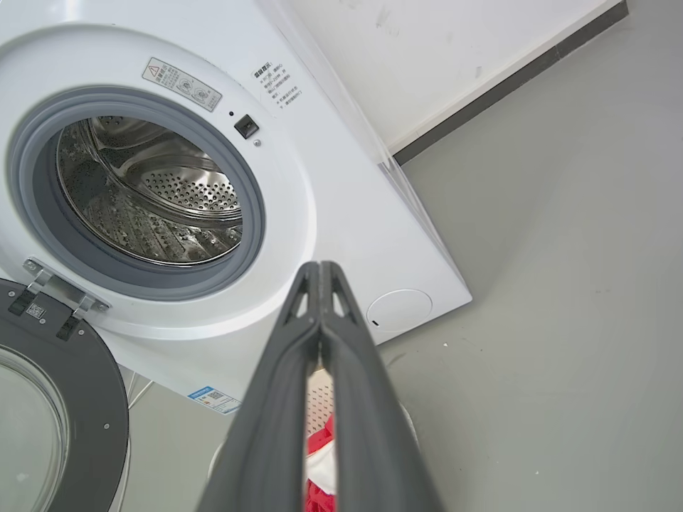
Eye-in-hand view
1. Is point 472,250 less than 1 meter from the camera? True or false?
True
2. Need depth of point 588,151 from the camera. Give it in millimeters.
About 715 millimeters
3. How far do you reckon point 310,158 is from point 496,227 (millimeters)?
About 474 millimeters
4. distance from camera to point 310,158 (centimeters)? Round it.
About 42 centimeters
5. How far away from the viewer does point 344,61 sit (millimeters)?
About 890 millimeters
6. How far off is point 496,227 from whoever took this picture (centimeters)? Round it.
About 74 centimeters
